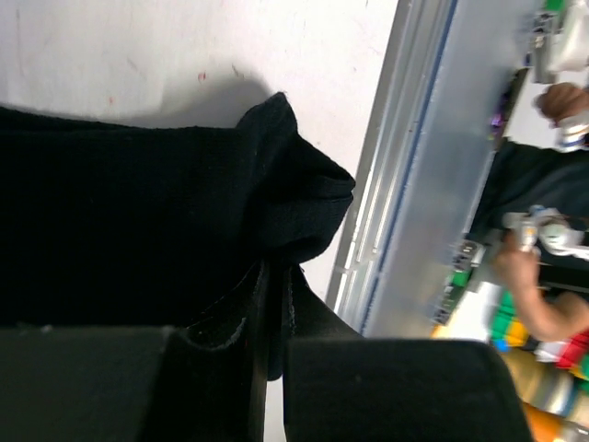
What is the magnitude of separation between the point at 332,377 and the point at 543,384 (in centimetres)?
231.6

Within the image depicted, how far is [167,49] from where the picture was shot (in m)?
0.095

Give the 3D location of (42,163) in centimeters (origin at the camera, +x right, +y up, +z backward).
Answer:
(-5.4, 1.3, -7.6)

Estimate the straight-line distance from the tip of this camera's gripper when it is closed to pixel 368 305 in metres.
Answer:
0.184

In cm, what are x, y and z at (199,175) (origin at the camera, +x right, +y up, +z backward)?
(-2.7, 1.4, -10.4)

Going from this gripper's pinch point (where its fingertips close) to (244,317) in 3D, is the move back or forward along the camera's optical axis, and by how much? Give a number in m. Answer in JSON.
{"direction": "back", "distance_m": 0.064}

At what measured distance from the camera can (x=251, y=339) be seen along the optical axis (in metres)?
0.070

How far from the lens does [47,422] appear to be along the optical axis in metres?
0.029

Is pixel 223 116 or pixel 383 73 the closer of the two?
pixel 223 116

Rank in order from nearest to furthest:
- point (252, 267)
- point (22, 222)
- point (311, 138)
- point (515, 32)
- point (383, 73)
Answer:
point (22, 222) < point (252, 267) < point (311, 138) < point (383, 73) < point (515, 32)

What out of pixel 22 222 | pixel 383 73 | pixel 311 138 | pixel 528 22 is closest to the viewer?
pixel 22 222

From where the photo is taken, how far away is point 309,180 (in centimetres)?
13.9

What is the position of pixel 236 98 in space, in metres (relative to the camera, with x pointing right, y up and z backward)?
(-0.019, 0.042, -0.120)

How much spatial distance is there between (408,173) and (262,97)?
18.2 cm

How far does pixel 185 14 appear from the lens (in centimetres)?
9.6

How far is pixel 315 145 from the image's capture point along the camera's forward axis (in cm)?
16.8

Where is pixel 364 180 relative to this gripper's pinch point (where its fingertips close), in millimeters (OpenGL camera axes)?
(51, 45, -79)

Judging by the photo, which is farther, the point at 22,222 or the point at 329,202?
the point at 329,202

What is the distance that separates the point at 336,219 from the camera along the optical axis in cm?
14.8

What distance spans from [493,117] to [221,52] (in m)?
0.525

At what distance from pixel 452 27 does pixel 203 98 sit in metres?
0.226

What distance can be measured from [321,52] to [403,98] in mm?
102

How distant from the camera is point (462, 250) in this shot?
686 mm

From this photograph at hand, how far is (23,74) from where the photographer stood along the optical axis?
0.236ft

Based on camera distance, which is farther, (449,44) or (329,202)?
(449,44)

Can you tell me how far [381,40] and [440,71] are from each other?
9.9 centimetres

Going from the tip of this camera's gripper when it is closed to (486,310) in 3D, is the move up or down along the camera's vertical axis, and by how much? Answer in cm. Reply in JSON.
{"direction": "down", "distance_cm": 47.1}
